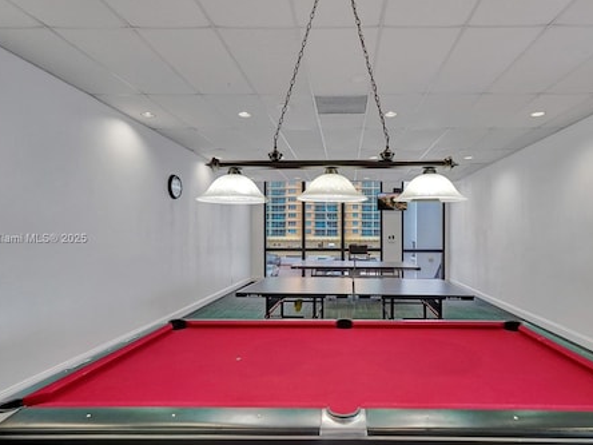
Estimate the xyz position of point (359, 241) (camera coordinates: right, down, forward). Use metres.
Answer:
(1.99, 0.58, 9.77)

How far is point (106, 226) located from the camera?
4.15 metres

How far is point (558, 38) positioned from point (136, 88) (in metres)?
3.79

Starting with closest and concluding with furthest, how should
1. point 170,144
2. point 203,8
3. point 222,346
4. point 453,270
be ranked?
point 222,346
point 203,8
point 170,144
point 453,270

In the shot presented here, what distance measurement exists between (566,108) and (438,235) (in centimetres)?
615

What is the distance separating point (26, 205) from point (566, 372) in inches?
160

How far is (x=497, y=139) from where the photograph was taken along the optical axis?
15.6 ft

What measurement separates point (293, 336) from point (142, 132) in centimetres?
400

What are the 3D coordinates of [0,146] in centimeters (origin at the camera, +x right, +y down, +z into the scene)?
(-229, -59, 303)

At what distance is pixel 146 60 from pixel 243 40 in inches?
38.3

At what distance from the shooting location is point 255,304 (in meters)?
6.71

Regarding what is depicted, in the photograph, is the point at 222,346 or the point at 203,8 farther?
the point at 203,8

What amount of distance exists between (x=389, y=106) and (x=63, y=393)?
3.57 m

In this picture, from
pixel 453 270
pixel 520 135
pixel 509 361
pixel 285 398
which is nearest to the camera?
pixel 285 398

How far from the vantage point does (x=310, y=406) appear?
3.52 ft

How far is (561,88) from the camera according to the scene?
3.01 m

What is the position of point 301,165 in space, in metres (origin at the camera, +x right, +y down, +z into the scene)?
(0.06, -0.38, 2.28)

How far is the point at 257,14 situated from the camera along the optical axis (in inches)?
91.3

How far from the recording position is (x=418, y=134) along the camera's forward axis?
15.3 ft

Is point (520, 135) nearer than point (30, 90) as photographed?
No

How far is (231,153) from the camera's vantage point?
6.24 metres

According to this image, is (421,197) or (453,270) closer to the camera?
(421,197)

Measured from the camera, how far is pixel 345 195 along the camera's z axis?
256 centimetres
